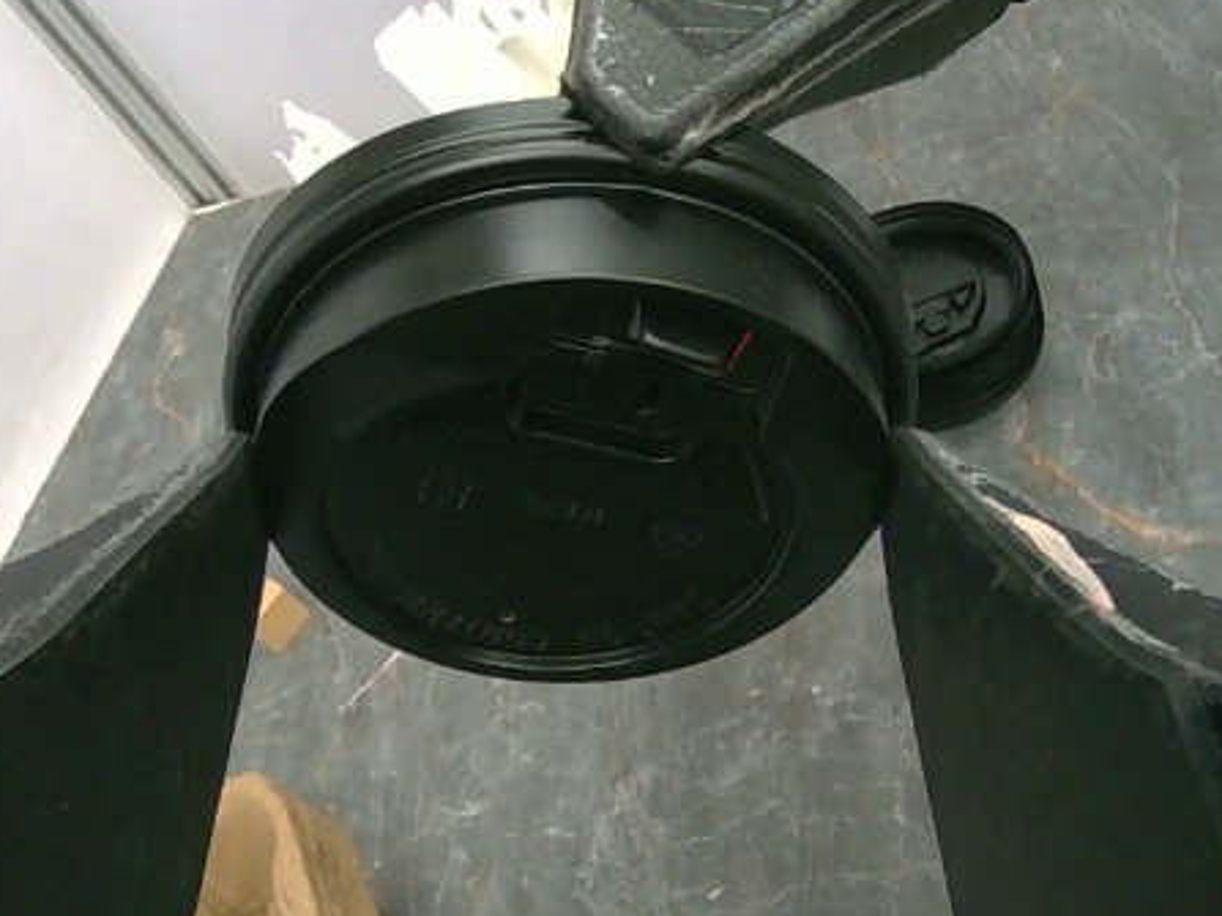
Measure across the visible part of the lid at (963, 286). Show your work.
True size: about 8.8 cm
Edges: (945, 204), (990, 407)
Size in pixels = sqrt((990 - 945)^2 + (407 - 204)^2) = 208 px
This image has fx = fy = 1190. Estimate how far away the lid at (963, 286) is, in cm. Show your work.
Distance from the camera = focal length * true size / size in pixels = 1190 * 8.8 / 208 = 50.3 cm
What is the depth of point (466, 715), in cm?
49.7
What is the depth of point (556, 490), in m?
0.14
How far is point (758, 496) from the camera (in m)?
0.14
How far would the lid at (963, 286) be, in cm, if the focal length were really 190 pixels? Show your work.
Distance from the camera = focal length * true size / size in pixels = 190 * 8.8 / 208 = 8.0 cm
